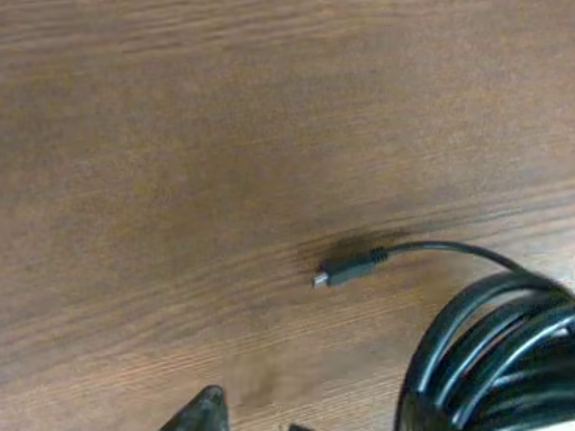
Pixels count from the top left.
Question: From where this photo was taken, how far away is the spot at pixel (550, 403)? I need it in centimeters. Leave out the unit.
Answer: 14

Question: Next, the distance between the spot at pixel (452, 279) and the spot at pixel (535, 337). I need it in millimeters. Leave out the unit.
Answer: 209

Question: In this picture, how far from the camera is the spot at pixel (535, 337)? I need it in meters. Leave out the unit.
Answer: 0.14

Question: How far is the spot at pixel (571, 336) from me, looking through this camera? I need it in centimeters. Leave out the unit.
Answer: 15

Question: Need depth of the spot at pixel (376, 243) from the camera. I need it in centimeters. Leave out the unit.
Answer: 34

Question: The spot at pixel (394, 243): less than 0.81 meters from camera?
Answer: Yes.

